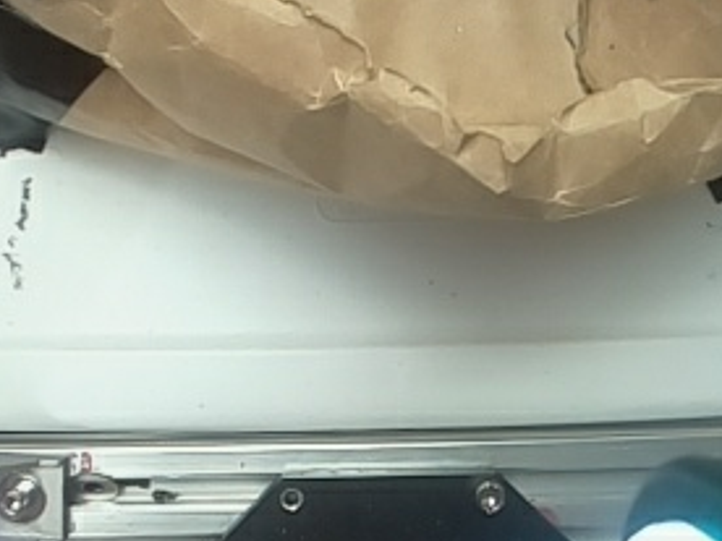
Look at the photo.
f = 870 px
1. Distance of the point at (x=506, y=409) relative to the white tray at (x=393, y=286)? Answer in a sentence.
The 3D distance between the white tray at (x=393, y=286) and the point at (x=506, y=409) comes to 5 cm.
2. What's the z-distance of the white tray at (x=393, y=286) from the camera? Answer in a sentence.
The distance between the lens and the white tray at (x=393, y=286) is 28 cm.
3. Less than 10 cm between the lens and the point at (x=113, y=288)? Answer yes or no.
no
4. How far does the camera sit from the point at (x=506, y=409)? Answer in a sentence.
Along the camera's viewing axis, the point at (x=506, y=409) is 29 cm out.
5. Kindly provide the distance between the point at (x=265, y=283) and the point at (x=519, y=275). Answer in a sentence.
Going straight from the point at (x=265, y=283) to the point at (x=519, y=275) covers 8 cm.
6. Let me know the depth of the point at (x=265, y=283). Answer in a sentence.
The camera depth at the point at (x=265, y=283) is 28 cm.
